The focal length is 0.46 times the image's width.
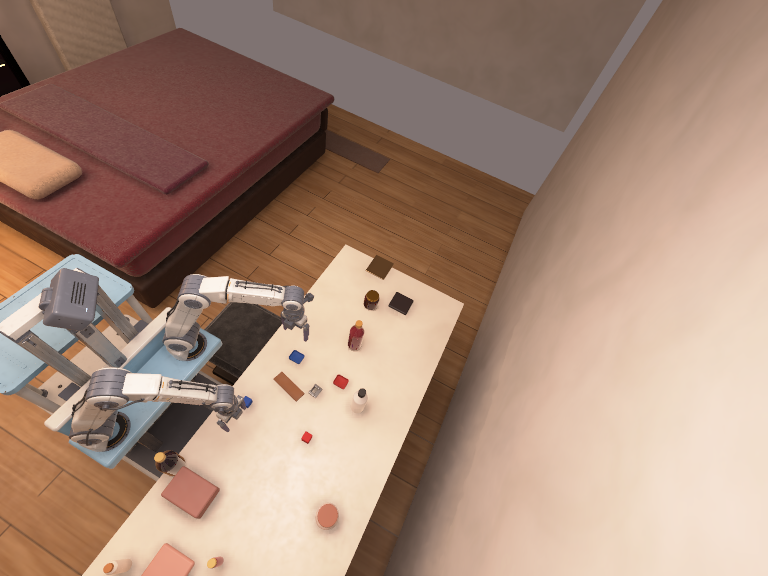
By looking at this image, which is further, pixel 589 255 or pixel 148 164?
pixel 148 164

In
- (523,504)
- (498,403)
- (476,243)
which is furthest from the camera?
(476,243)

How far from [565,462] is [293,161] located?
3227 millimetres

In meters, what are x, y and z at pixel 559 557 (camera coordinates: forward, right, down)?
(0.703, 0.337, 0.518)

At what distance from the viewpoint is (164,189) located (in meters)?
2.353

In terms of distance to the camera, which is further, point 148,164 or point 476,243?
point 476,243

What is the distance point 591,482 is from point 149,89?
3.809 m

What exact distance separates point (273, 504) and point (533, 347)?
1.170m

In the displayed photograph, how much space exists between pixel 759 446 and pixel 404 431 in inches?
51.17

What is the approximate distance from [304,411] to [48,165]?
2.214m

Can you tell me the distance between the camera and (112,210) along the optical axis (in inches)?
88.57

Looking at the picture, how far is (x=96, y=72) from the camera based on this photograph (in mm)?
2993

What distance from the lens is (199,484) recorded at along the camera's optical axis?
133.3 centimetres

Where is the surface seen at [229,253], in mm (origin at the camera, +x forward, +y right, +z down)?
(2974, -1256, -280)

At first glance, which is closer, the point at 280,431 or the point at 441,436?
the point at 280,431

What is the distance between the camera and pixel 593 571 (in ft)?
1.991

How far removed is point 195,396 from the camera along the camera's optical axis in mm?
1058

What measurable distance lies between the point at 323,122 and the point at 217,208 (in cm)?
147.9

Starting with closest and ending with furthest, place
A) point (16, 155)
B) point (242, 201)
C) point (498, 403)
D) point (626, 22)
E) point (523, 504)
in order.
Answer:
point (523, 504)
point (498, 403)
point (16, 155)
point (242, 201)
point (626, 22)

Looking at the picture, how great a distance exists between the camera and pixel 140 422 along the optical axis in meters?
1.276

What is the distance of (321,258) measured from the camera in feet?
10.173

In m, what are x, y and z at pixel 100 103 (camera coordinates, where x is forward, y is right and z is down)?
(2.787, -2.159, -1.405)

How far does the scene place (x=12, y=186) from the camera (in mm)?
2147
